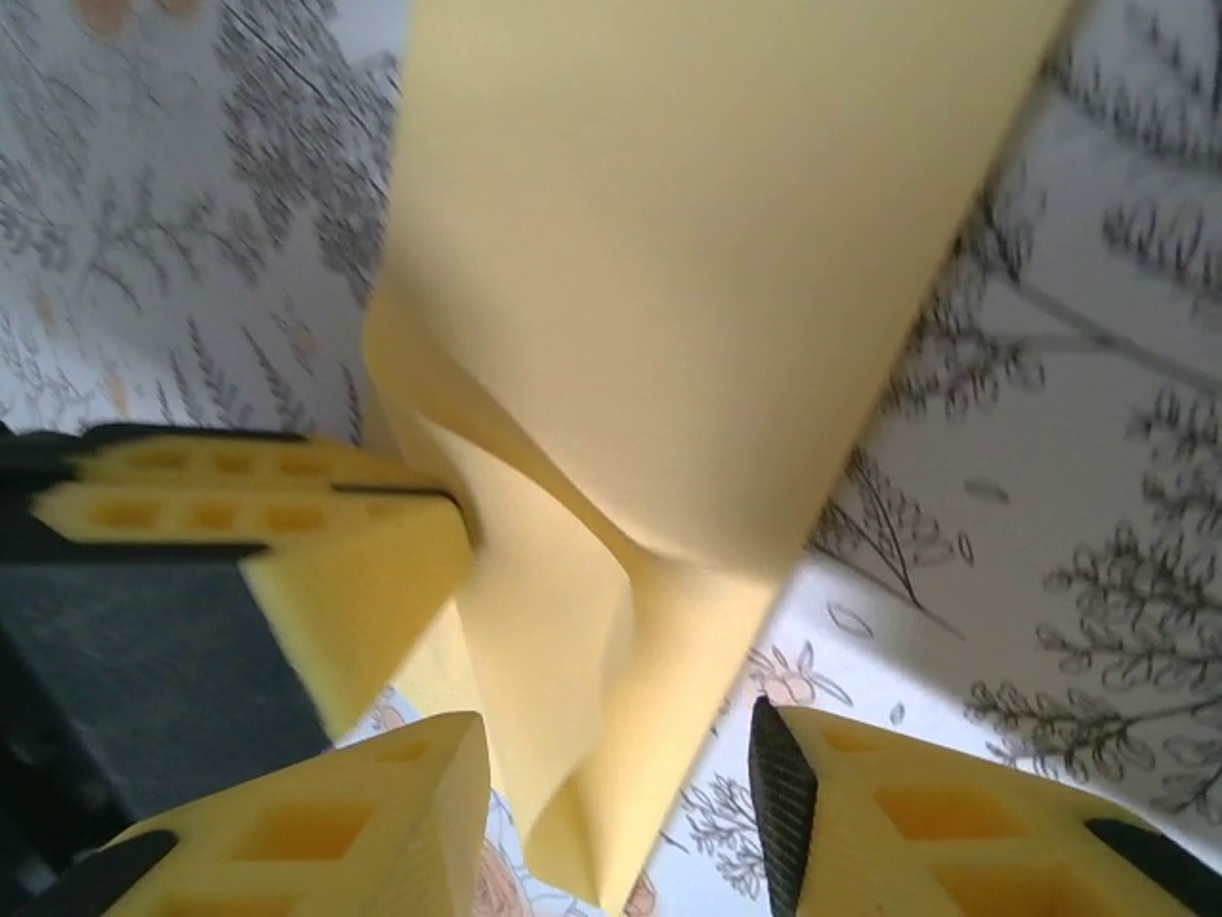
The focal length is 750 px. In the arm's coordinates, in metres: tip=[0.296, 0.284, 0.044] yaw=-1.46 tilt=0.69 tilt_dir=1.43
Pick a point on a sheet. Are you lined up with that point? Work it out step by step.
Sheet: at (707, 249)
Going straight down, the gripper lands at: (743, 643)
Offset right in the picture ≈ -0.007 m
Offset up in the picture ≈ 0.059 m
Picture right, in the arm's axes = (cos(yaw), sin(yaw)) = (cos(-1.46), sin(-1.46)) = (0.111, -0.994)
Picture up, in the arm's axes = (-sin(yaw), cos(yaw)) = (0.994, 0.111)
Move = offset right · picture right + offset up · picture up = -0.007 · (0.111, -0.994) + 0.059 · (0.994, 0.111) = (0.058, 0.014) m
Target = tip + move = (0.296, 0.284) + (0.058, 0.014) = (0.354, 0.298) m
Distance to move = √(0.058² + 0.014²) = 0.060 m
Lined up (within 0.02 m)? 0.060 ≥ 0.02, so no
